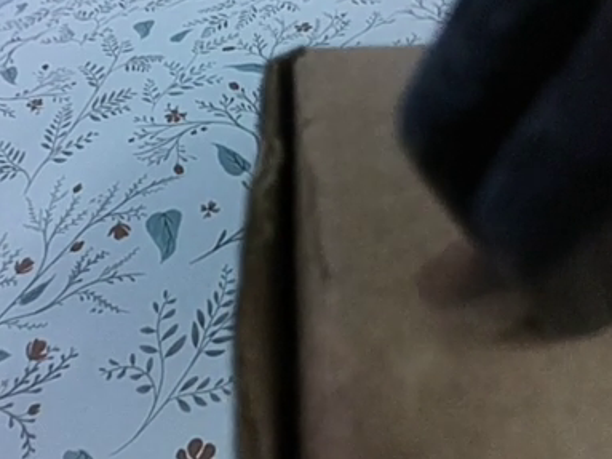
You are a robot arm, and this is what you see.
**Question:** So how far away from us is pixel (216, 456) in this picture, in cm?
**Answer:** 20.2

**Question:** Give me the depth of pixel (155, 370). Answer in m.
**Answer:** 0.226

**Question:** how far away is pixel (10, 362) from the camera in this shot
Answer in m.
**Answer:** 0.226

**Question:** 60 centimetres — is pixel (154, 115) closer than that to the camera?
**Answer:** yes

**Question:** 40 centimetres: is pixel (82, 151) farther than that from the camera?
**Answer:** no

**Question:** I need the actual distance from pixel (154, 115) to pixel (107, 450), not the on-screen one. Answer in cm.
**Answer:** 21.5

